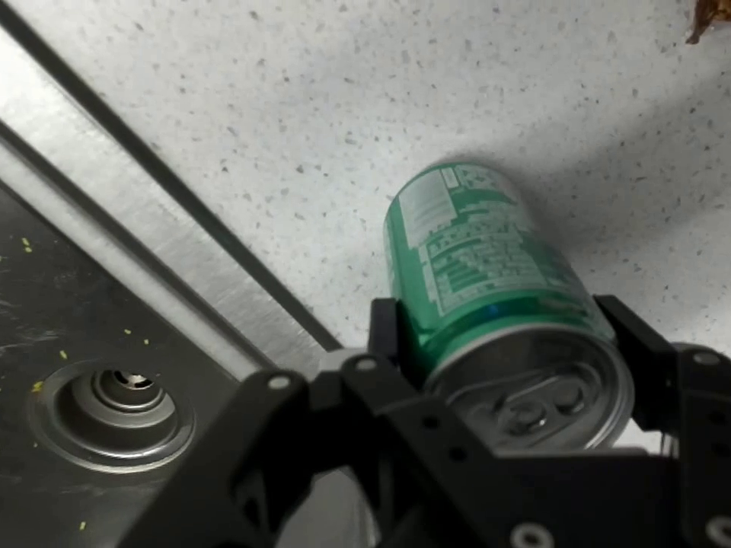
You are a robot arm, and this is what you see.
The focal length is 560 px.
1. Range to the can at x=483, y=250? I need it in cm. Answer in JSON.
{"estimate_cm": 15.5}
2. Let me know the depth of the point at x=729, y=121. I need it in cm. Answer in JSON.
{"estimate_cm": 22.1}
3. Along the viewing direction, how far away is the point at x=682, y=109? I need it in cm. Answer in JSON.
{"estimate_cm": 21.7}
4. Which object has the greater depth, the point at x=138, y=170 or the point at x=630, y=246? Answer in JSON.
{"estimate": "point at x=630, y=246"}
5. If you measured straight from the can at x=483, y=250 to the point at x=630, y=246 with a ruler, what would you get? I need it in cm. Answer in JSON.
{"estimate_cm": 12.8}
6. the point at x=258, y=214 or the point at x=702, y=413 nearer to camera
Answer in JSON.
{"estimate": "point at x=702, y=413"}
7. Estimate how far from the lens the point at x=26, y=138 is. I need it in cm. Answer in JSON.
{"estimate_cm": 20.8}
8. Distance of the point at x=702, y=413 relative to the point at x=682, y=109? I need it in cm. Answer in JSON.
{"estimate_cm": 16.4}
